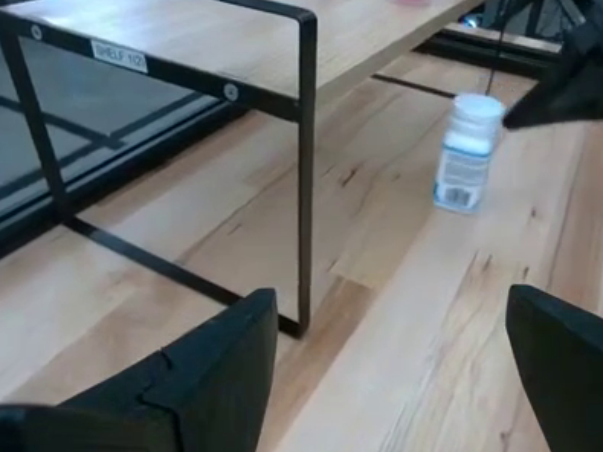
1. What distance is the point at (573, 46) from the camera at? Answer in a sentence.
The depth is 12.9 inches.
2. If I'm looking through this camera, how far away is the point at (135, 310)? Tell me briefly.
Looks like 12.2 inches.
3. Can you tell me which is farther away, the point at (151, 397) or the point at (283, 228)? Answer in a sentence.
The point at (283, 228) sits farther back.
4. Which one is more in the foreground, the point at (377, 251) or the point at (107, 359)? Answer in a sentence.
The point at (107, 359) is closest.
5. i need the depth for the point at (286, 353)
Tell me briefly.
Maybe 11.2 inches.
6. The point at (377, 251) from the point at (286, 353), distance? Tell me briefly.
About 4.3 inches apart.
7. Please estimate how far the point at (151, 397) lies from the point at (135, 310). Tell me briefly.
Around 10.3 inches.
